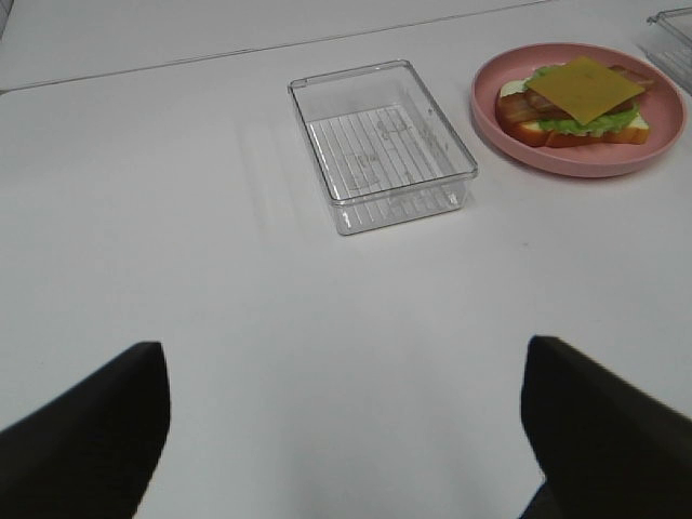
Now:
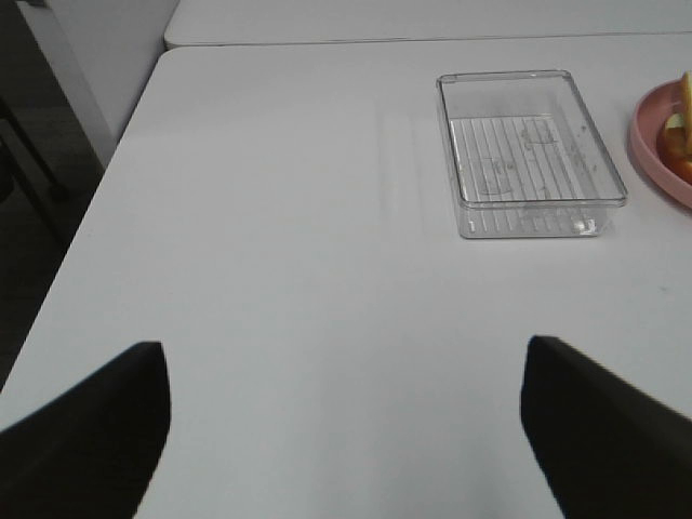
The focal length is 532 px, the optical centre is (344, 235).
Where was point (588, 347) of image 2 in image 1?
[472, 312]
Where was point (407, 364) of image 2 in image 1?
[311, 372]
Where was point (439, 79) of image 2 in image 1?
[290, 85]
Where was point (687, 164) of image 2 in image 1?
[522, 127]
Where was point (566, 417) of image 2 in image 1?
on the gripper
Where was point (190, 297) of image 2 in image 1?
[69, 360]
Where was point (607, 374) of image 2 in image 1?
on the gripper
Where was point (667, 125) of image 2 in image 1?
[501, 95]
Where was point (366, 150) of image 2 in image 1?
[231, 167]
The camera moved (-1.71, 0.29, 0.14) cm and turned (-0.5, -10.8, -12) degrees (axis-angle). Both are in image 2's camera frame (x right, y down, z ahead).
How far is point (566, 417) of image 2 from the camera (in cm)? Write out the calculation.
Same point in image 1: it moves with the camera, so can't triangulate
Depth ≈ 10.1 cm
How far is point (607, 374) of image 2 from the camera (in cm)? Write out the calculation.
Same point in image 1: it moves with the camera, so can't triangulate
Depth ≈ 9.7 cm
